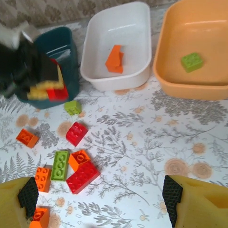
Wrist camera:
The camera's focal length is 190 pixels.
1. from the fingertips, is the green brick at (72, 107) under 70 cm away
Yes
